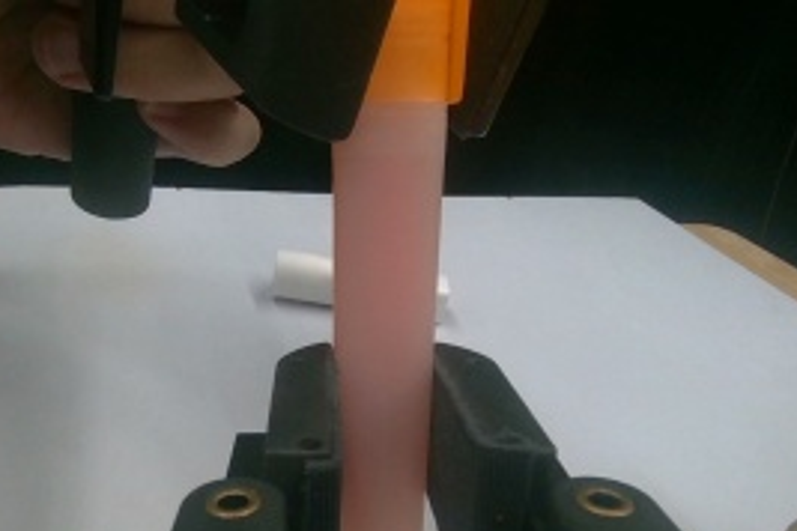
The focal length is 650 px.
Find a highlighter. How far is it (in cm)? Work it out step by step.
Pixel: (389, 156)
Opposite edges: (334, 295), (435, 304)
Apparent size = sqrt((435 - 334)**2 + (304 - 295)**2) = 101 px
Real size ~ 1.4 cm
Depth = focal length * real size / apparent size = 650 * 1.4 / 101 = 9.0 cm
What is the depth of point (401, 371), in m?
0.091
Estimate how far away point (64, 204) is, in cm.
39.2
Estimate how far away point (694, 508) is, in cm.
24.7
